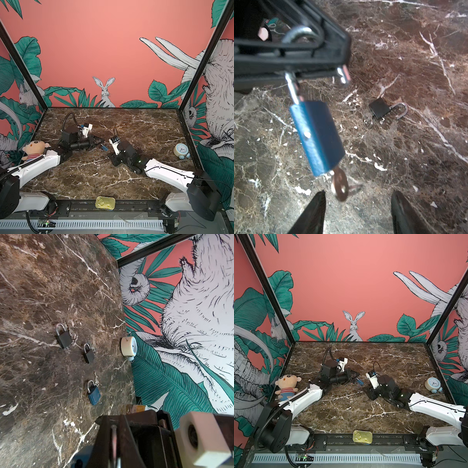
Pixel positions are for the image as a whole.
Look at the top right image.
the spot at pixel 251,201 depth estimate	25.7 centimetres
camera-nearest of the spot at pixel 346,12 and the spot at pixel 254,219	the spot at pixel 254,219
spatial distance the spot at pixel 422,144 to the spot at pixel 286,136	25.8 centimetres
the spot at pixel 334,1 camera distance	47.0 centimetres
